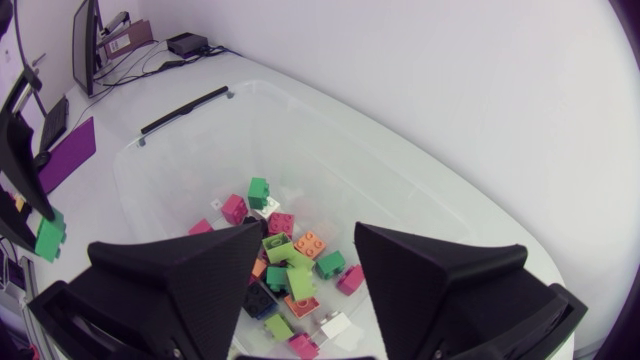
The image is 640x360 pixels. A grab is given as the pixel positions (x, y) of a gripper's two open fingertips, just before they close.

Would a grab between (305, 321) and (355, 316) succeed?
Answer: Yes

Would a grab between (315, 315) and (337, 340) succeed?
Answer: Yes

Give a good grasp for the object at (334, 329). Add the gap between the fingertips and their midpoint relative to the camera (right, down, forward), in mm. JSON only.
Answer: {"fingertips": [[319, 312], [341, 336]], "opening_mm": 43, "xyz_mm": [23, 188, 227]}

